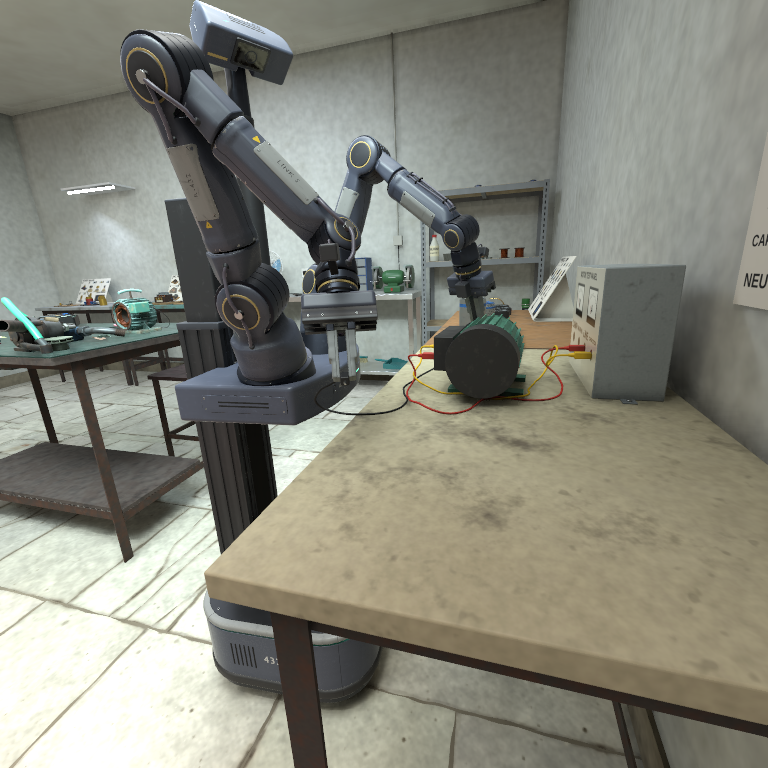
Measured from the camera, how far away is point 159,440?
272.9 centimetres

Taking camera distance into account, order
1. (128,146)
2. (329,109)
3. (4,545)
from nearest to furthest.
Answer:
(4,545) → (329,109) → (128,146)

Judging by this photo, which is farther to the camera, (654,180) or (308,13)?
(308,13)

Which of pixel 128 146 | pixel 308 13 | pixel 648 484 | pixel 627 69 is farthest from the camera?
pixel 128 146

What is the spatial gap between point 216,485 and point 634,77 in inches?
66.46

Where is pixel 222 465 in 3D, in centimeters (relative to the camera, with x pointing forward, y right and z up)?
(104.3, -42.4, -21.4)

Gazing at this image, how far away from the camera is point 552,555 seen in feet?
1.188

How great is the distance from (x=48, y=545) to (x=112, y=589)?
519 mm

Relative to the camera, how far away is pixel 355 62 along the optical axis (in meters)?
3.201

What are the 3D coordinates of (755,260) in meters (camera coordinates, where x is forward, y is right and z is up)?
(0.567, 0.530, 0.176)

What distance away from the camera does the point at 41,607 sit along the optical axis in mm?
1375

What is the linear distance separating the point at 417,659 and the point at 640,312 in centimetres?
107.1

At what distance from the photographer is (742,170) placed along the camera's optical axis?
0.617m

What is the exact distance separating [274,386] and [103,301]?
4297 mm

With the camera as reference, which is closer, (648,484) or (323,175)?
(648,484)

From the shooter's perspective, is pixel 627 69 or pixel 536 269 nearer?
pixel 627 69

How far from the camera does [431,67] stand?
10.054 feet

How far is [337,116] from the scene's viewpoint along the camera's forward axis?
335.4 centimetres

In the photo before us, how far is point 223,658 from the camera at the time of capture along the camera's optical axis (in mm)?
1025

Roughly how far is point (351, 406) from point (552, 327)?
194.8 centimetres

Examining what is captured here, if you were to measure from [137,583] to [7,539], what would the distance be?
2.634ft

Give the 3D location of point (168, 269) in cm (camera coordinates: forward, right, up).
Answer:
(426.1, -231.1, 122.8)

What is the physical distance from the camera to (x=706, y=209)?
0.724m
